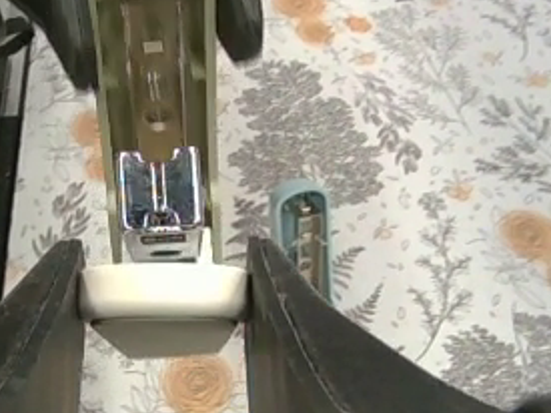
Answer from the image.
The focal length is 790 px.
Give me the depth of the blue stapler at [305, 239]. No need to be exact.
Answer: I'd estimate 40 cm.
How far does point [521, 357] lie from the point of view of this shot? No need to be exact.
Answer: About 47 cm from the camera.
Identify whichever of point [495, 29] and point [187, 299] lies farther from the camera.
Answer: The farther one is point [495, 29].
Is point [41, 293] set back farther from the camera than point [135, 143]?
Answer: No.
